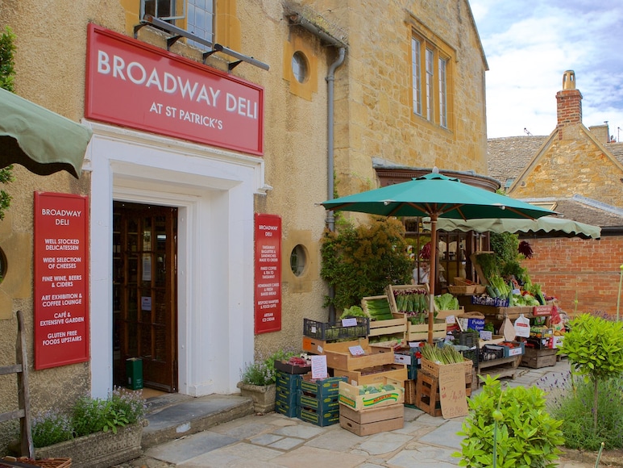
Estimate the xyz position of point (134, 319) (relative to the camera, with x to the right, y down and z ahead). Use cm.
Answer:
(-234, 114, 760)

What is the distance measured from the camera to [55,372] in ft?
16.6

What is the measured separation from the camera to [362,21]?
878 centimetres

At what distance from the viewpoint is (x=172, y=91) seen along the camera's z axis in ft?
19.8

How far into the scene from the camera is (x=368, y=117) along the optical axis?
8.82 metres

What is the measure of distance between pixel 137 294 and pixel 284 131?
9.54 ft

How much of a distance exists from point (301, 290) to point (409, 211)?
1.87m

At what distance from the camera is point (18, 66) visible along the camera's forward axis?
480 cm

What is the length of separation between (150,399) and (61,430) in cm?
204

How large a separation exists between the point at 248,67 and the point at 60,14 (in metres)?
2.39

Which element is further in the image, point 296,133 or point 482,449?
point 296,133

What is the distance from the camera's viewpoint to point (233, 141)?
6.76 m

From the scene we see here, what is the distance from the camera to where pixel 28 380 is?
4384mm

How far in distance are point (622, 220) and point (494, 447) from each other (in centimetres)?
1581

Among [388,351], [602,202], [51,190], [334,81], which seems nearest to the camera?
[51,190]

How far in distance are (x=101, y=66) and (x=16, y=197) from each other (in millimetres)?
1502

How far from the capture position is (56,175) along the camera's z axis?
5092 mm

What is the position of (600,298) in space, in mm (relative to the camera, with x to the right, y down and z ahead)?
(8561, 1900, 16314)

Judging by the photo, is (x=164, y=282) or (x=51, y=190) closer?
(x=51, y=190)

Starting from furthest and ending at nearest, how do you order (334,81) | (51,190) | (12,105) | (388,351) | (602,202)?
(602,202) → (334,81) → (388,351) → (51,190) → (12,105)

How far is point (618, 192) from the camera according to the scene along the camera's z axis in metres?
18.4

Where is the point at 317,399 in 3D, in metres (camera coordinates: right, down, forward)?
(0.06, 1.78, 6.07)

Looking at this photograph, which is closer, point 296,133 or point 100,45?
point 100,45
